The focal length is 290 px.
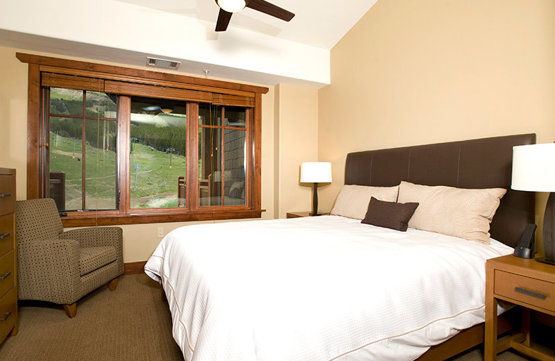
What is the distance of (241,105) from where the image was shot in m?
4.06

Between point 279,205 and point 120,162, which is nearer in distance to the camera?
point 120,162

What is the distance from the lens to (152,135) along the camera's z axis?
3.66m

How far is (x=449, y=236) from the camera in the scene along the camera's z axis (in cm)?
209

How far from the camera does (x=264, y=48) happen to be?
374cm

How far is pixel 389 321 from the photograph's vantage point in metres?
1.28

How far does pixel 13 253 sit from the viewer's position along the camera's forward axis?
81.0 inches

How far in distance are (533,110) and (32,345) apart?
376 cm

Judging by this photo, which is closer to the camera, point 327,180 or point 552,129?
point 552,129

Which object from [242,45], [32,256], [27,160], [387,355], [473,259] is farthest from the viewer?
[242,45]

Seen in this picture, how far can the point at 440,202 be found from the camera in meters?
2.26

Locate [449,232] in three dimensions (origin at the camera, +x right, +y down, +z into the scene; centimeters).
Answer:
(123, 38, 210)

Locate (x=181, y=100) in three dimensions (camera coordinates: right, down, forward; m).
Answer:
(-1.23, -1.03, 3.75)

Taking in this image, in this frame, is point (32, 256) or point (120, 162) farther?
point (120, 162)

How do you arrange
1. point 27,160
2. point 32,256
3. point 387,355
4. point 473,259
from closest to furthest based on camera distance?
point 387,355
point 473,259
point 32,256
point 27,160

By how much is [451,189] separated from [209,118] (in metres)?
2.96

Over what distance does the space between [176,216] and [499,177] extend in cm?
330

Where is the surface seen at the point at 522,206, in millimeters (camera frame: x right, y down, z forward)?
(1664, 177, 1986)

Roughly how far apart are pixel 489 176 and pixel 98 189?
12.5 feet

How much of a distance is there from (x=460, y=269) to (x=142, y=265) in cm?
329

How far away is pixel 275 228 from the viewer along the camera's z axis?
7.89ft

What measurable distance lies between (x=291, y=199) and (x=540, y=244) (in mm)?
2766

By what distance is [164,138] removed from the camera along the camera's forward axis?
3.73 metres
